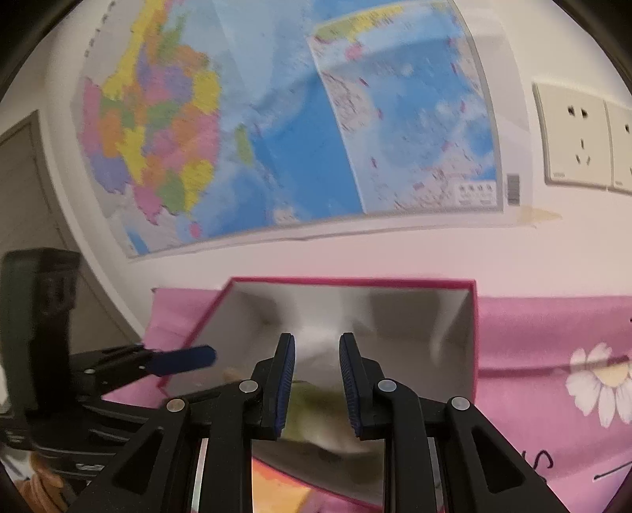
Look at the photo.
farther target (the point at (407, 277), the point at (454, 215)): the point at (407, 277)
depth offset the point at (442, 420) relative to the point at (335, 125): -5 in
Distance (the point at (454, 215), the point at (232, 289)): 11 in
